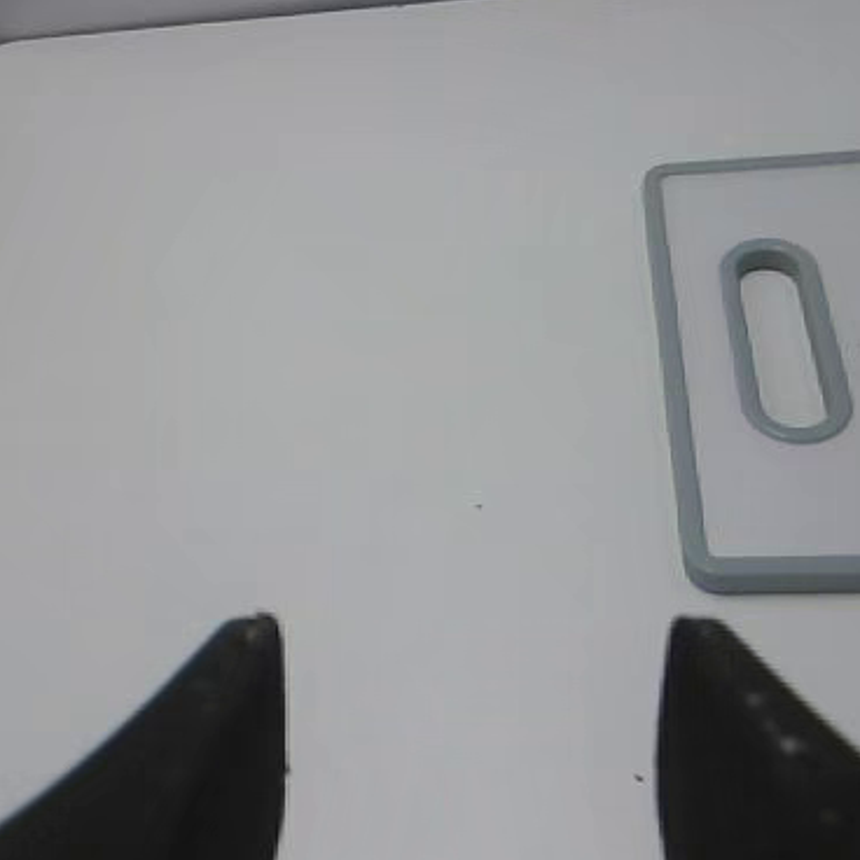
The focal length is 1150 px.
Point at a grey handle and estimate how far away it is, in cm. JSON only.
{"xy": [758, 255], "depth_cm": 49.3}
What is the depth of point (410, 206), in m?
0.550
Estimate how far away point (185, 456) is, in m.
0.463
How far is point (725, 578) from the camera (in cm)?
38.9
